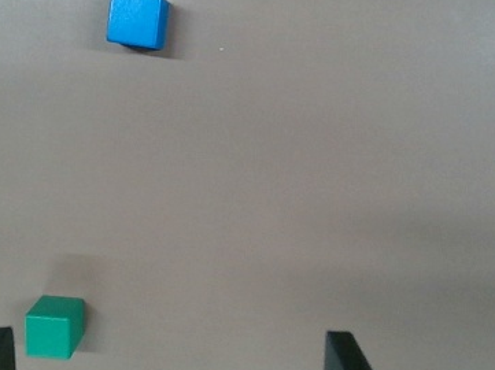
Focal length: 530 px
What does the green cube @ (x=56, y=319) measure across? around 6.5 cm
